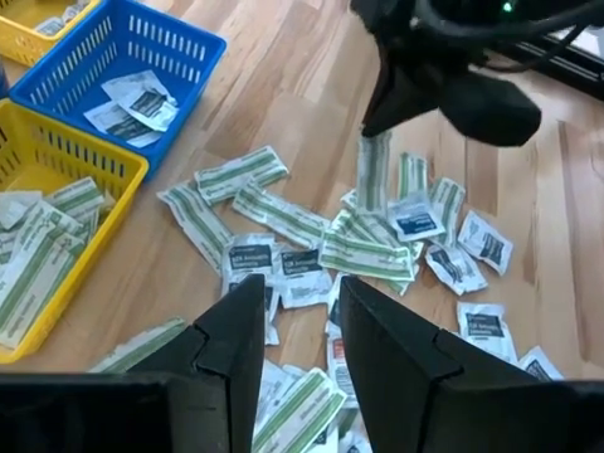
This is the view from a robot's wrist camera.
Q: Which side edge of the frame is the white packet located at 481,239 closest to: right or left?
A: Right.
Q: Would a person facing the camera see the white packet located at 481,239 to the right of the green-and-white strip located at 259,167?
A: No.
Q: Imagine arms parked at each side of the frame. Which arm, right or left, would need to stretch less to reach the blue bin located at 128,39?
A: Left.
